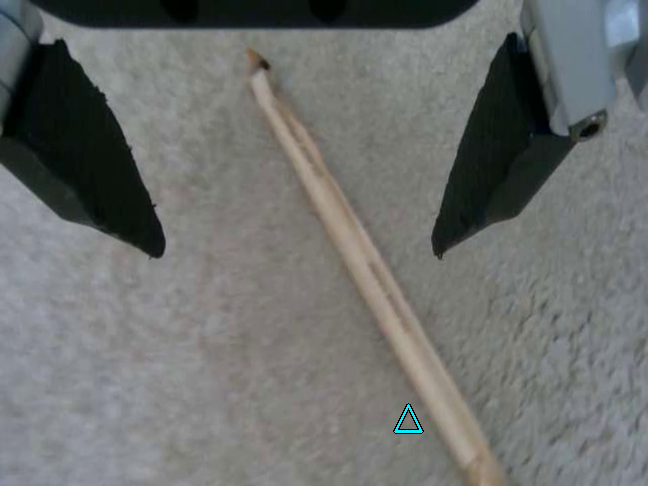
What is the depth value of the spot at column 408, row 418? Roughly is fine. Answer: around 151 mm
